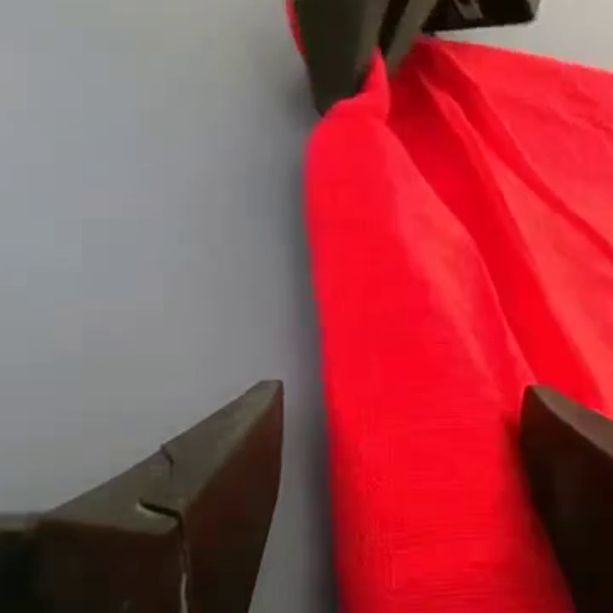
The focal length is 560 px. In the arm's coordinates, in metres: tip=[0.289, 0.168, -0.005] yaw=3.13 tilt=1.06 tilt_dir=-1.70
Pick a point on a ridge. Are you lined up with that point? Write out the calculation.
Ridge: at (404, 392)
Going straight down, the gripper lands at: (405, 408)
Offset right in the picture ≈ 0.000 m
Offset up in the picture ≈ 0.004 m
Picture right, in the arm's axes = (cos(yaw), sin(yaw)) = (cos(3.13), sin(3.13)) = (-1.000, 0.012)
Picture up, in the arm's axes = (-sin(yaw), cos(yaw)) = (-0.012, -1.000)
Move = offset right × picture right + offset up × picture up = 0.000 × (-1.000, 0.012) + 0.004 × (-0.012, -1.000) = (0.000, -0.004) m
Target = tip + move = (0.289, 0.168) + (0.000, -0.004) = (0.289, 0.164) m
Length of the move = √(0.000² + (-0.004)²) = 0.004 m
Lined up (within 0.02 m)? 0.004 < 0.02, so yes
